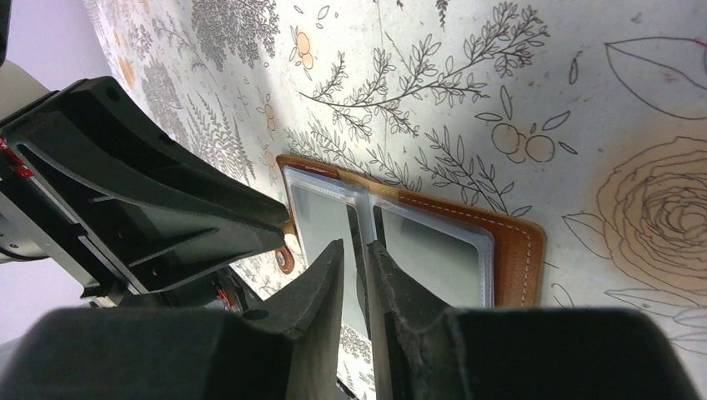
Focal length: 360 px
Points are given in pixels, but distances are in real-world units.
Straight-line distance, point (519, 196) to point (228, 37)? 19.5 cm
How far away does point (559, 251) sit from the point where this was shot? 10.9 cm
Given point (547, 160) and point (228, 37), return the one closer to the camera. Point (547, 160)
